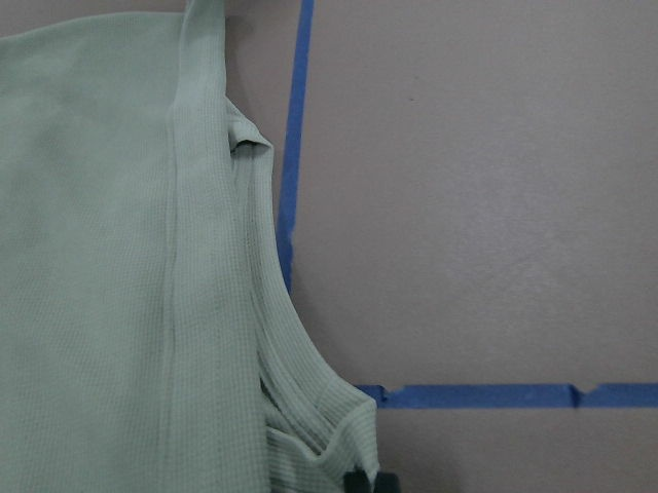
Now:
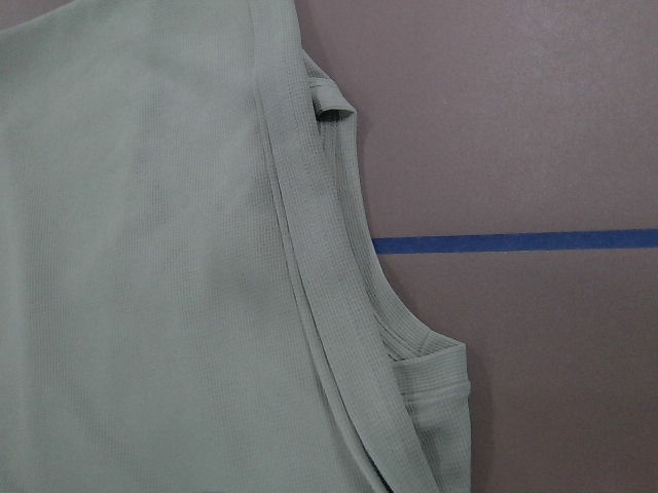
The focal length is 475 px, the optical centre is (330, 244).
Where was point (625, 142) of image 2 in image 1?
out of view
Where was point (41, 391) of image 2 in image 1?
out of view
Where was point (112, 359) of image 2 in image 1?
out of view
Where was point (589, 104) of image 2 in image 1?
out of view
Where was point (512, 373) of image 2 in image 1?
out of view
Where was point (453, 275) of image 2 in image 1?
out of view
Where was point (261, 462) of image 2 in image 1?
out of view
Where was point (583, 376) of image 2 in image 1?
out of view
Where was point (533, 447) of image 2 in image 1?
out of view
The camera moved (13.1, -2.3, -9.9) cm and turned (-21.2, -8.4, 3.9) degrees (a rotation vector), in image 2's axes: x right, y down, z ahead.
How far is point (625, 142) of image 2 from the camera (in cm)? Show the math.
Match in image 1: out of view, so can't triangulate
Estimated depth ≈ 26.0 cm
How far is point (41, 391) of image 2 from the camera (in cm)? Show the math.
Match in image 1: out of view, so can't triangulate
Estimated depth ≈ 31.9 cm
